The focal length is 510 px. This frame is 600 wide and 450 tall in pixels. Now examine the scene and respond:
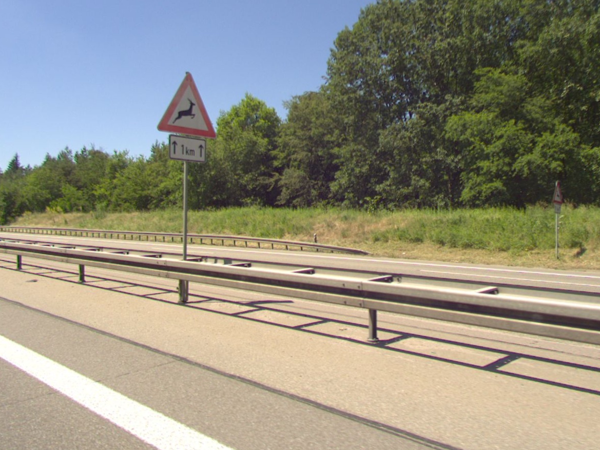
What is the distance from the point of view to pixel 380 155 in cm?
4494

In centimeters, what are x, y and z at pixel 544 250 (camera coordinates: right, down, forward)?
(1145, 113, 2365)

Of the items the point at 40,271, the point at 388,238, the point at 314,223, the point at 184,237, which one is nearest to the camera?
the point at 40,271

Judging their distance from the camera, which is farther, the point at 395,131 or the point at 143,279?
the point at 395,131

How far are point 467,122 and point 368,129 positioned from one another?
12.5 metres

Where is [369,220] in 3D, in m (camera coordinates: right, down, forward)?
(4.62, -0.27, 33.98)

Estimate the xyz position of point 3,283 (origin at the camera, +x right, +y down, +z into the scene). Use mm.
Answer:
(-6265, 1201, 11137)

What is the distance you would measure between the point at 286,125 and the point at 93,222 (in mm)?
24966

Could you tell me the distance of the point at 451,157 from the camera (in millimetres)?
37889

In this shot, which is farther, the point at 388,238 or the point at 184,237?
the point at 184,237

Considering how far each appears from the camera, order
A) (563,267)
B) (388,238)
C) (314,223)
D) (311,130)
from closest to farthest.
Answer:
1. (563,267)
2. (388,238)
3. (314,223)
4. (311,130)

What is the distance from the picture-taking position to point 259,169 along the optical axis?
199ft

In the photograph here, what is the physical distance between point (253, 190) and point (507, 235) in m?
39.2

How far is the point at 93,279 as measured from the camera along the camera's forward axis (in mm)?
12188

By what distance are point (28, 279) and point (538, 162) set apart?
93.3 ft

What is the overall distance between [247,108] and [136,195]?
25.7 metres

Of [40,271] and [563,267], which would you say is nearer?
[40,271]

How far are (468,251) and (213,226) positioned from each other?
76.2 ft

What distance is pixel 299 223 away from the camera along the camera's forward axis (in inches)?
1459

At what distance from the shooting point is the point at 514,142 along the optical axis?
3225 centimetres

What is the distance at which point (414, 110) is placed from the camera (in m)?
40.7

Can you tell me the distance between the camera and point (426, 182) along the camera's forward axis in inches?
1555

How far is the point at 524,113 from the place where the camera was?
3387 centimetres
